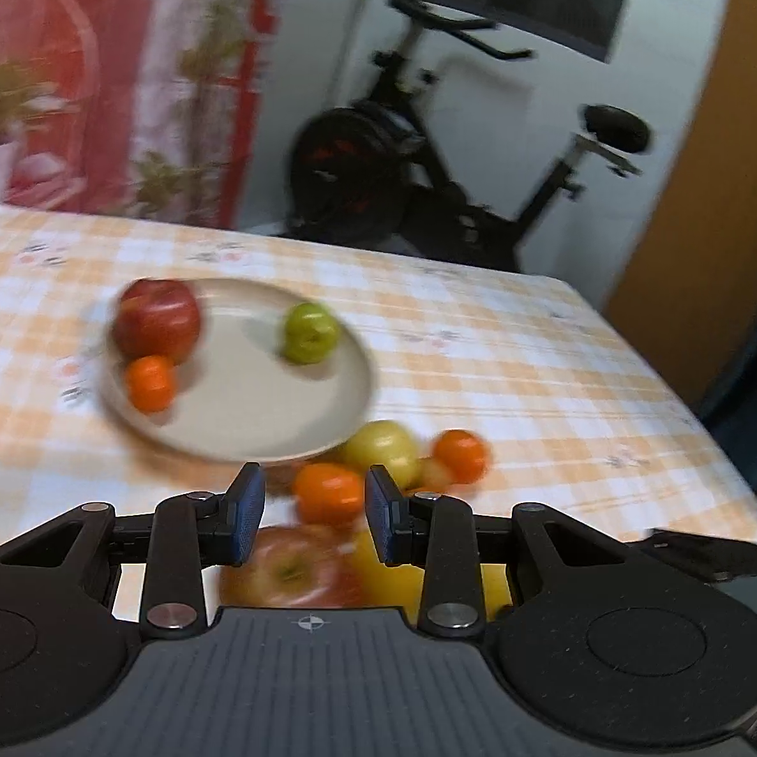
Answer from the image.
Question: How far is the round green apple at (309, 331) to the round beige plate at (242, 406) (millimetres)? Roughly is fine.
Answer: They're about 73 mm apart.

Question: how wide the round green apple at (309, 331) is (millimetres)? Roughly is fine.
Answer: Something like 41 mm.

Question: Looking at this photo, what's the depth of the round green apple at (309, 331) (millimetres)? Roughly is fine.
Answer: I'd say 344 mm.

